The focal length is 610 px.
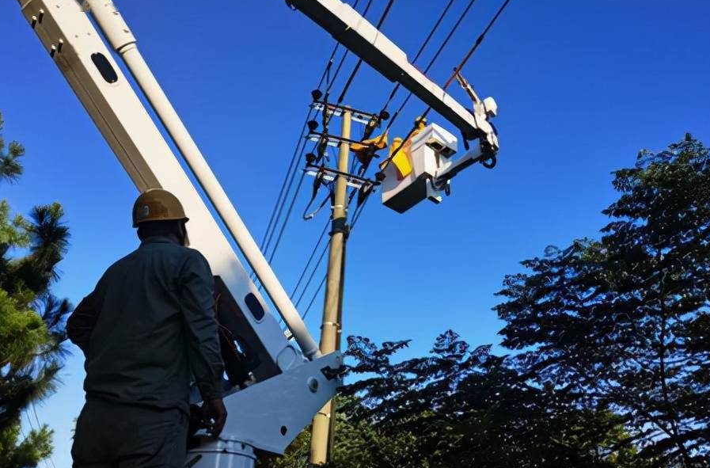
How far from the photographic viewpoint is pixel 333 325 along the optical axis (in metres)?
8.81

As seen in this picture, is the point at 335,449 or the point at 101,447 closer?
the point at 101,447

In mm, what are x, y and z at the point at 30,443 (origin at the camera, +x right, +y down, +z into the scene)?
(-5326, 3441, 10247)

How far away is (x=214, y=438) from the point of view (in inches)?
117

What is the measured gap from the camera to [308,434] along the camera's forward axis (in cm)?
1683

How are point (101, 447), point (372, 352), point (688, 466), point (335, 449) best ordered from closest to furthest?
point (101, 447), point (688, 466), point (372, 352), point (335, 449)

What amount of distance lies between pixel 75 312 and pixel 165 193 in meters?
0.74

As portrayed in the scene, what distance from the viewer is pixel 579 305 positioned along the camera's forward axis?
6.19 metres

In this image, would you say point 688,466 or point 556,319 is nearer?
point 688,466

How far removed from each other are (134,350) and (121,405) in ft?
0.77

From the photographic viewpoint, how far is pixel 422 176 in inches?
269

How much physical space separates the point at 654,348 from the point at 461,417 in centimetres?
198

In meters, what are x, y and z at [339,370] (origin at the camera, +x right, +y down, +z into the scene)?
(-0.11, 0.92, 4.17)

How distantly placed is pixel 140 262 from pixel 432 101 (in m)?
4.61

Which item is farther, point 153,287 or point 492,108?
point 492,108

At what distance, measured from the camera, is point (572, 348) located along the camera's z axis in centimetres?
592

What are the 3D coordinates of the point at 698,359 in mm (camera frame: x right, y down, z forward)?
(3113, 1140, 5535)

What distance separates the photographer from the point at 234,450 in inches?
120

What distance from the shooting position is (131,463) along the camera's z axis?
253 cm

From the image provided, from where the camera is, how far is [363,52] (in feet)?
21.0

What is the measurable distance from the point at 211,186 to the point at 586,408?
13.4ft

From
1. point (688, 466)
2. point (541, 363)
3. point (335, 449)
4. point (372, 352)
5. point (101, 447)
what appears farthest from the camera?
point (335, 449)

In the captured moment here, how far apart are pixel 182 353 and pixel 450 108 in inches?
191
